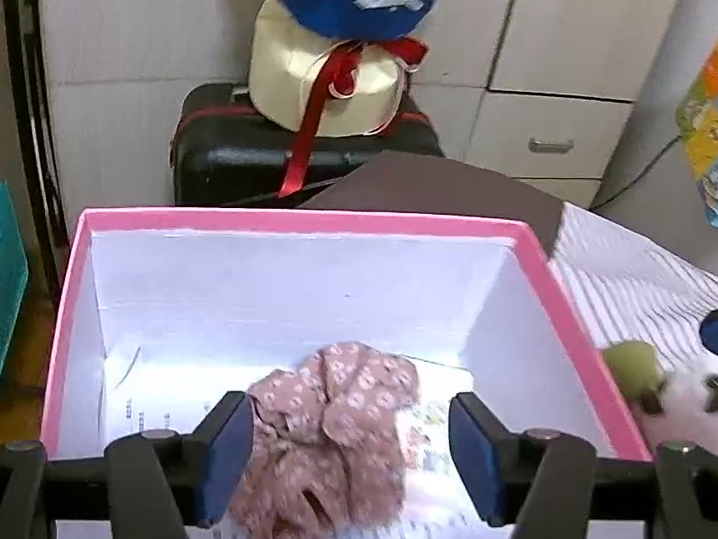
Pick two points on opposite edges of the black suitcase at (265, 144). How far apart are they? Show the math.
True size ~ 35.4 cm
Edges: (171, 144), (439, 146)
Size in pixels = sqrt((439 - 171)**2 + (146 - 144)**2) = 268 px
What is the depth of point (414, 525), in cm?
27.5
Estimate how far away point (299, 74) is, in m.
0.690
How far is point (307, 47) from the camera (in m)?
0.682
